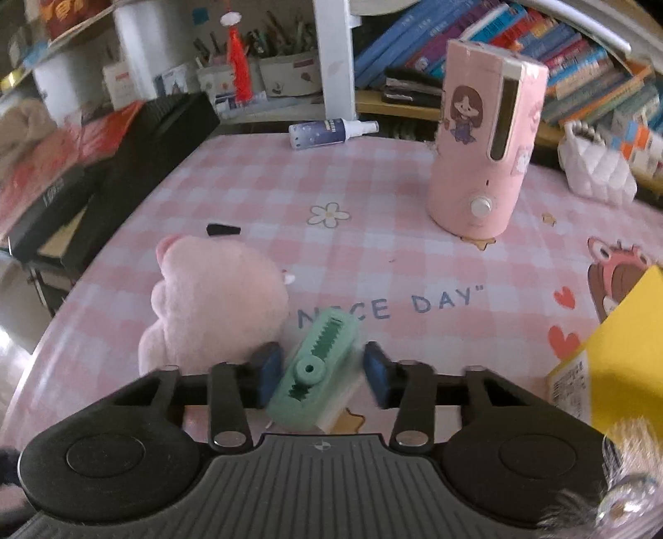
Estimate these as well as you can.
**Depth to pixel (388, 316), please. Report lengths in centimetres. Tell me briefly.**
Maybe 21.1 centimetres.

**From where the camera is, is pixel (451, 413) the more distant one compared to pixel (343, 350)?**
Yes.

**If you measured straight from pixel (451, 413) to pixel (313, 343) with a ruler, what would you get (centimetres)? Tell me briefly.**
Roughly 9.3 centimetres in a straight line.

**If I'm looking through this camera, how far away is pixel (313, 343) (centimetres)? Tell me briefly.**
Depth: 13.5 centimetres.

**What's the depth of pixel (230, 372) in this frame (centimetres)? Tell me briefly.**
Roughly 8.8 centimetres from the viewpoint.

